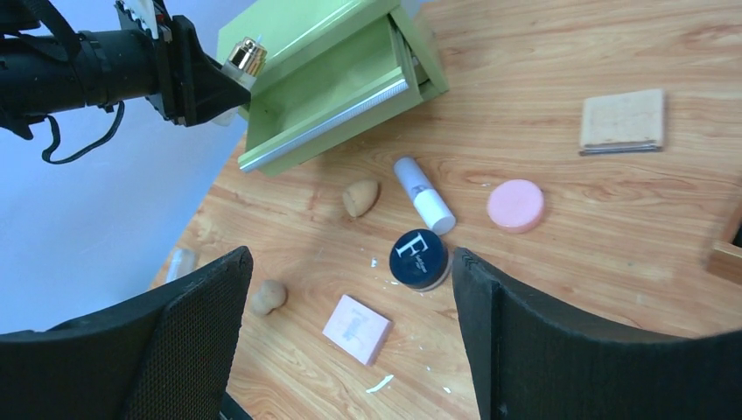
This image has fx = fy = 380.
Relative to the white tube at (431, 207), does the gripper go toward or away from it when sliding slightly right in the camera's view? Answer: toward
Would the pink round disc be cut away before the middle if you cropped the photo bit by bit from its right side? Answer: yes
